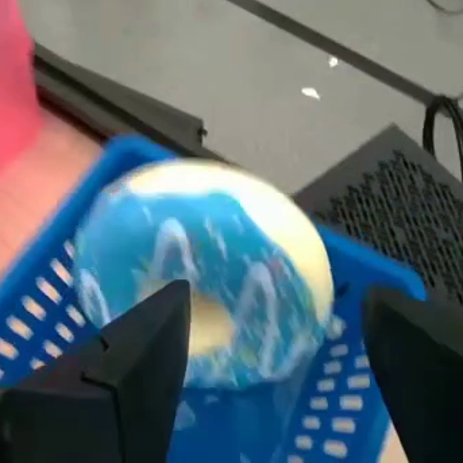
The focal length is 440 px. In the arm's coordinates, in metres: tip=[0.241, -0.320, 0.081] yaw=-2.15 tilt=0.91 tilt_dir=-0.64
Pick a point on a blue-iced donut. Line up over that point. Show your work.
Blue-iced donut: pixel (201, 290)
Where the gripper would land: (266, 315)
Gap right in the image ~ -0.019 m
Gap up in the image ~ 0.007 m
Image right, in the arm's axes = (cos(yaw), sin(yaw)) = (cos(-2.15), sin(-2.15)) = (-0.547, -0.837)
Image up, in the arm's axes = (-sin(yaw), cos(yaw)) = (0.837, -0.547)
Move = gap right * image right + gap up * image up = -0.019 * (-0.547, -0.837) + 0.007 * (0.837, -0.547) = (0.016, 0.012) m
New position = tip + move = (0.241, -0.320) + (0.016, 0.012) = (0.257, -0.308) m
Length of the move = sqrt(0.016**2 + 0.012**2) = 0.02000 m
Lined up already (within 0.02 m)? 0.02000 >= 0.02, so no
